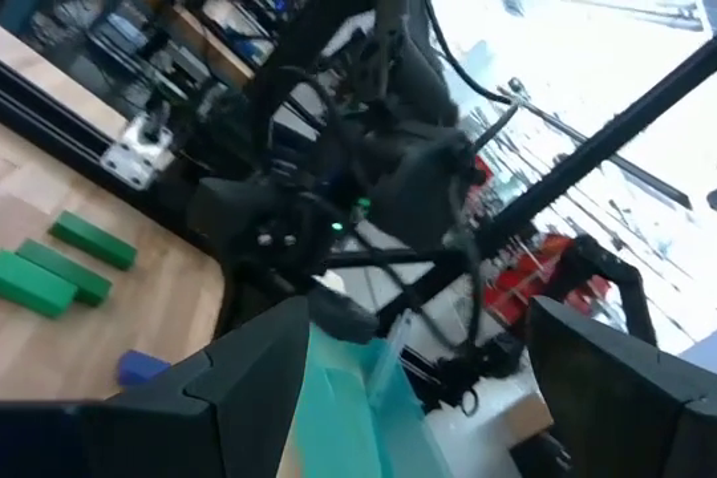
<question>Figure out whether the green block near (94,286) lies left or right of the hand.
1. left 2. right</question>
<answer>1</answer>
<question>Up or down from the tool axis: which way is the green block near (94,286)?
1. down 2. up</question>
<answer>1</answer>
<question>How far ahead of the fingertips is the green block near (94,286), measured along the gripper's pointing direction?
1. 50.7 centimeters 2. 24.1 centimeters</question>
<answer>2</answer>
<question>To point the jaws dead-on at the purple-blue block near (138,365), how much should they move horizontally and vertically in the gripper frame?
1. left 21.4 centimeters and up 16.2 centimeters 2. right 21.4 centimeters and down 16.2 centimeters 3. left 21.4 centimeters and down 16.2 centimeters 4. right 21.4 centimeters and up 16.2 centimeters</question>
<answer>3</answer>
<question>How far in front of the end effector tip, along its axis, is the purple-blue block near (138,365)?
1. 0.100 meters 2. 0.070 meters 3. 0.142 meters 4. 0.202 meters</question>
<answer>4</answer>
